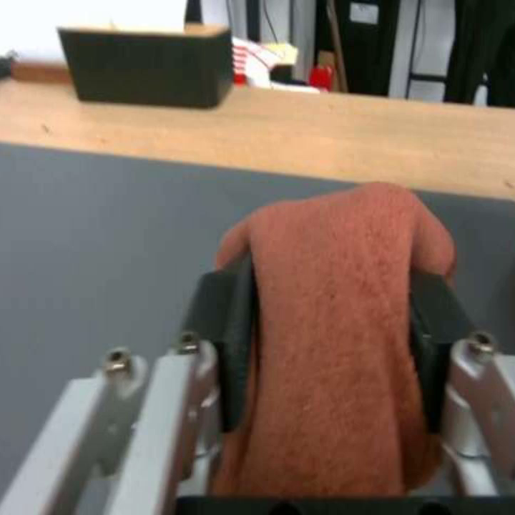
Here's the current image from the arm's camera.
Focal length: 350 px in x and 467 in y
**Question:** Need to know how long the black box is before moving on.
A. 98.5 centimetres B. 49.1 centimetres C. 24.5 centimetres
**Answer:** C.

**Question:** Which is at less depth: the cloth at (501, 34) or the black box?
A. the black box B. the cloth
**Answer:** A.

